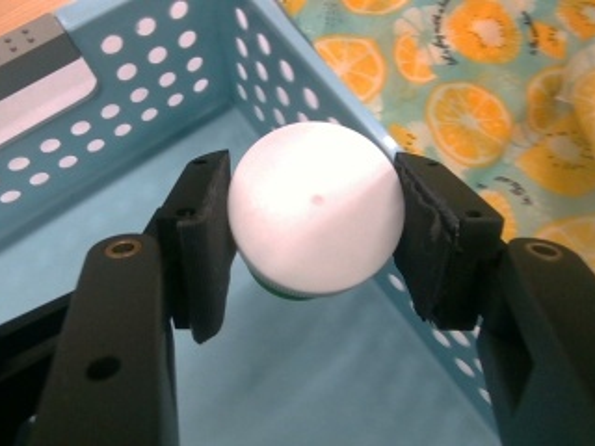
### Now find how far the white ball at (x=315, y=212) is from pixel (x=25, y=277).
Looks like 17.0 cm.

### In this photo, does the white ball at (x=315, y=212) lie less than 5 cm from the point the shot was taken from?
No.

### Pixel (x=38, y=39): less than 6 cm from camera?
No.

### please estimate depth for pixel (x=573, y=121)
Somewhere near 22.5 cm.

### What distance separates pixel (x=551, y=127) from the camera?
Roughly 22.9 cm from the viewpoint.

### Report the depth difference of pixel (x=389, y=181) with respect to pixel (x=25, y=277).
Something like -9.0 cm.

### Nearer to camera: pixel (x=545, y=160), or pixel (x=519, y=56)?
Pixel (x=545, y=160), it seems.

